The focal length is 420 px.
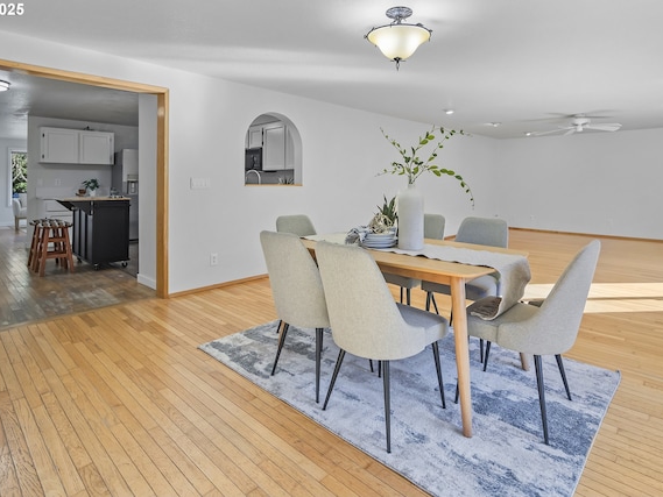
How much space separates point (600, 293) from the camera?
4501mm

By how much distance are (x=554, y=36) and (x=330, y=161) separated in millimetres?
3210

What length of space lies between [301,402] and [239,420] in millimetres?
335

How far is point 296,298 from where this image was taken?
2292 millimetres

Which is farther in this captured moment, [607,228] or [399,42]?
[607,228]

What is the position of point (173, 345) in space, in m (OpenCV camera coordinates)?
(-1.13, 0.69, 3.06)

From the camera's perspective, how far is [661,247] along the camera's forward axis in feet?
25.7

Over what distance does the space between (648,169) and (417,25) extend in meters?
8.13

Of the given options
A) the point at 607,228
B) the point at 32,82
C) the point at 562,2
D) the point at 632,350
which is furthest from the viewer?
the point at 607,228

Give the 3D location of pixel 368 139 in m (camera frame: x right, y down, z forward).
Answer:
(0.57, -1.66, 6.38)

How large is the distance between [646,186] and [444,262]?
8729 millimetres

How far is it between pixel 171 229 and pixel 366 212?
123 inches

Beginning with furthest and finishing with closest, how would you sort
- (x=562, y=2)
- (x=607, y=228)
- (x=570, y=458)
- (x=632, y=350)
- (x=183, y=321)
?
(x=607, y=228), (x=183, y=321), (x=632, y=350), (x=562, y=2), (x=570, y=458)

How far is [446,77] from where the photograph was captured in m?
4.31

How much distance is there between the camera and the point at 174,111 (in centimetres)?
416

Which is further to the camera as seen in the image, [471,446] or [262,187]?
[262,187]

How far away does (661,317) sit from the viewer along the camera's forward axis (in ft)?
12.2

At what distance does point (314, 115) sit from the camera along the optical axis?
5.50m

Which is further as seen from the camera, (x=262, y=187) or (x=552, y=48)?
(x=262, y=187)

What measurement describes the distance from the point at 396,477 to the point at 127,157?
24.1ft

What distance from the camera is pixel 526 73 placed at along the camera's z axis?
163 inches

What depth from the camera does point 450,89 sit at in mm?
4844

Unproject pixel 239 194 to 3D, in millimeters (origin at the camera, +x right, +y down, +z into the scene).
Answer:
(-1036, -606, 4802)
